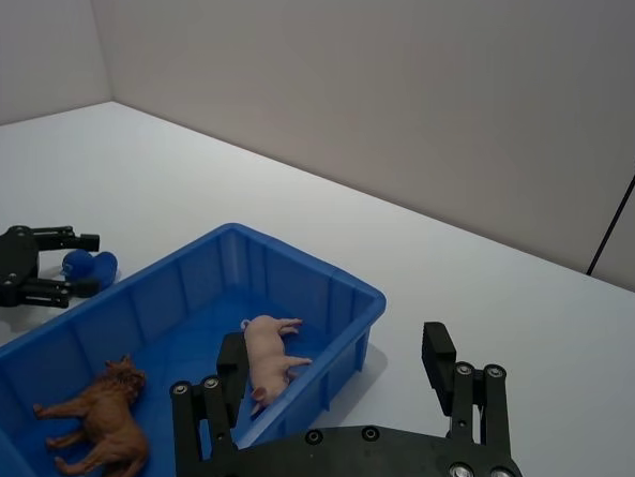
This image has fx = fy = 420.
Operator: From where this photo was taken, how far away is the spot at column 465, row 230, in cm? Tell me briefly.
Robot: About 54 cm.
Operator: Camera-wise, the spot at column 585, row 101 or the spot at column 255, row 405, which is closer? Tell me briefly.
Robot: Looks like the spot at column 255, row 405.
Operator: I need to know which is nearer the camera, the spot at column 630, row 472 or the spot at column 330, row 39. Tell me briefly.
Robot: I'd say the spot at column 630, row 472.
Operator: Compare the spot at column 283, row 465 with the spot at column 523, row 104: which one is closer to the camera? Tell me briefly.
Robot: That would be the spot at column 283, row 465.
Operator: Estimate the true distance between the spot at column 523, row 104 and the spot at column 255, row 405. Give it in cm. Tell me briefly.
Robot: Straight line: 40 cm.
